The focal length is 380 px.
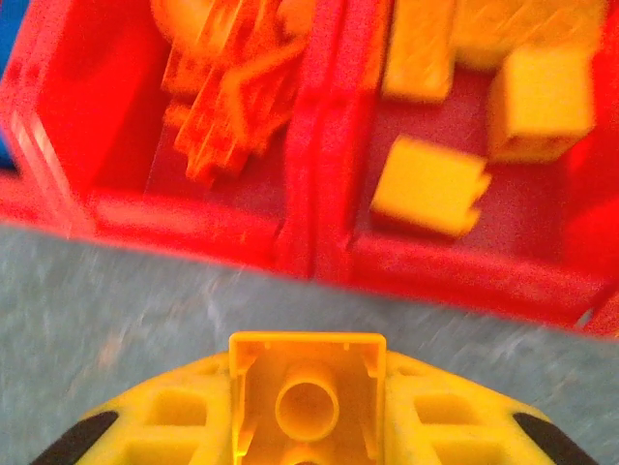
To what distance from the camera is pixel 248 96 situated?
167mm

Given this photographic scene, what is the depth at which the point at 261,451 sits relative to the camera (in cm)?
8.0

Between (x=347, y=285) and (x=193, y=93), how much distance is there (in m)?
0.140

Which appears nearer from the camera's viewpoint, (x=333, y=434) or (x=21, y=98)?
(x=333, y=434)

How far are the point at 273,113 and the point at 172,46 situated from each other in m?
0.083

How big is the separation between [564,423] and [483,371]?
3.8cm

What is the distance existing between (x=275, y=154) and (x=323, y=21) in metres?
0.084

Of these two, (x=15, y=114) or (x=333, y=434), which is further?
(x=15, y=114)

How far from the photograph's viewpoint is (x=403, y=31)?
193 millimetres

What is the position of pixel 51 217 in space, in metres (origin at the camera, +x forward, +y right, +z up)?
(0.178, -0.124, 0.006)

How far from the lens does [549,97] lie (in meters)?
0.160

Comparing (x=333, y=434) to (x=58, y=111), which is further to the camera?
(x=58, y=111)

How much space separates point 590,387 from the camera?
164 mm

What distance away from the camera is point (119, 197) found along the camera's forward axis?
16.7cm

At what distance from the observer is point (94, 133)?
0.173 metres

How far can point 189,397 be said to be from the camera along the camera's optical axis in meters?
0.071

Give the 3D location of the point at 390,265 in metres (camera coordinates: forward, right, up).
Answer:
(0.147, 0.030, -0.014)
